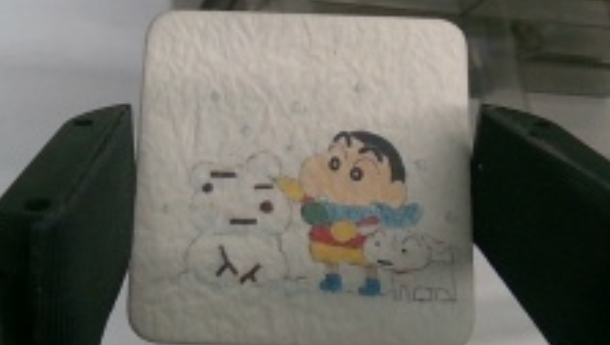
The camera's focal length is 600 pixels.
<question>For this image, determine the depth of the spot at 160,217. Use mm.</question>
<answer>88 millimeters</answer>
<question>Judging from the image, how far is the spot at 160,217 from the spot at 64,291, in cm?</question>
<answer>2 centimeters</answer>
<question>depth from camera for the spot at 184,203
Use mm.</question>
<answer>89 millimeters</answer>
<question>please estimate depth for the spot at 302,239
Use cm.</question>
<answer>9 centimeters</answer>
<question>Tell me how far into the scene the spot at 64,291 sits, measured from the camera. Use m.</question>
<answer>0.07 meters</answer>
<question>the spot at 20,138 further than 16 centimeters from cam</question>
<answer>Yes</answer>
